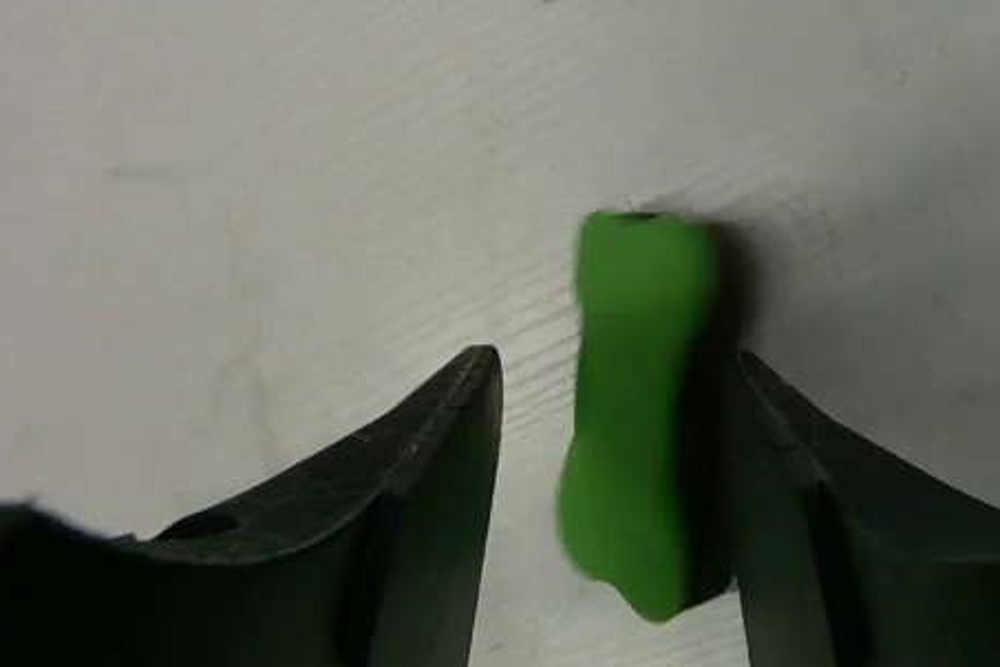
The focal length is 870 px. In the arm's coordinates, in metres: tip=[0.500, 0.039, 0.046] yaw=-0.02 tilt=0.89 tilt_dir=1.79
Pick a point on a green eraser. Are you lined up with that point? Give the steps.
Green eraser: pixel (645, 270)
Where the gripper would land, going straight down: (592, 353)
Gap right in the picture ≈ 0.011 m
Gap up in the picture ≈ 0.015 m
Picture right, in the arm's axes = (cos(yaw), sin(yaw)) = (cos(-0.02), sin(-0.02)) = (1.000, -0.020)
Picture up, in the arm's axes = (-sin(yaw), cos(yaw)) = (0.020, 1.000)
Move = gap right × picture right + gap up × picture up = 0.011 × (1.000, -0.020) + 0.015 × (0.020, 1.000) = (0.011, 0.015) m
Target = tip + move = (0.500, 0.039) + (0.011, 0.015) = (0.511, 0.054) m
Length of the move = √(0.011² + 0.015²) = 0.019 m
Lined up (within 0.02 m)? 0.019 < 0.02, so yes
